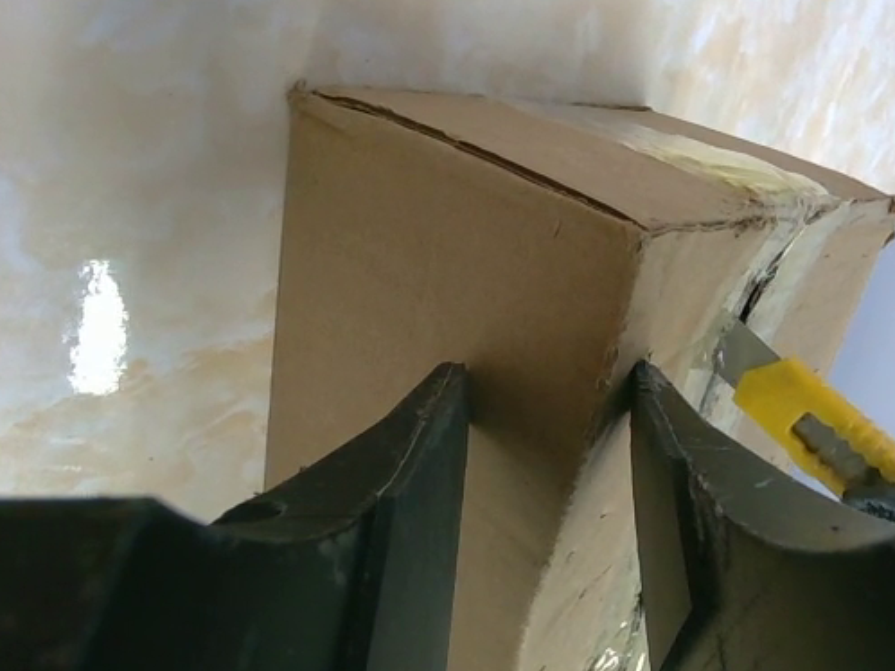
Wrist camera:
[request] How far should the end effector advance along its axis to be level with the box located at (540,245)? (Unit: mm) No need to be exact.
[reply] 7 mm
